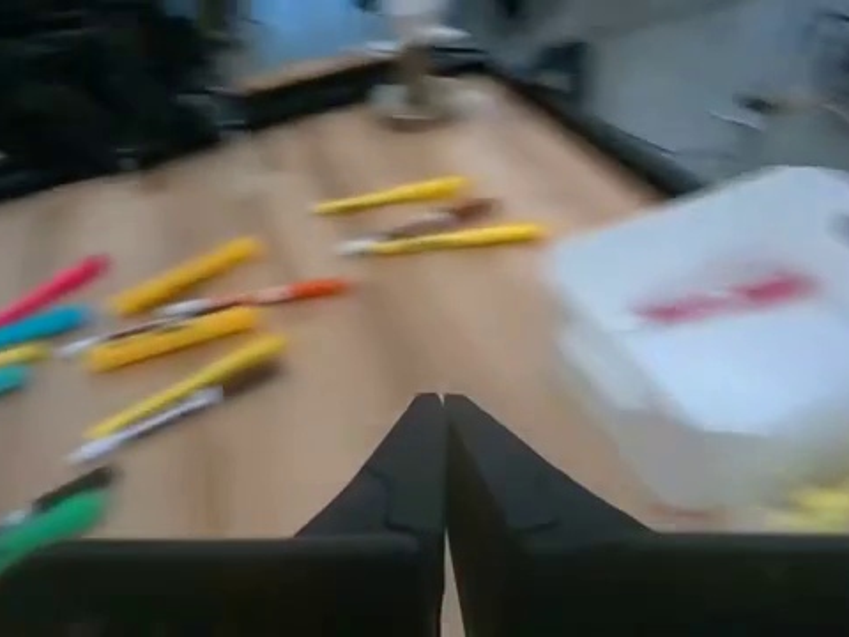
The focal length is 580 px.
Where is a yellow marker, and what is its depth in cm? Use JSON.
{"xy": [260, 351], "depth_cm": 38.4}
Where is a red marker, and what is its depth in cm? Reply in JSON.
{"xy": [68, 280], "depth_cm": 47.3}
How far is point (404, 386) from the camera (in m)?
0.362
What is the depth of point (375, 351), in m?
0.386
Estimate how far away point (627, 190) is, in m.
0.487
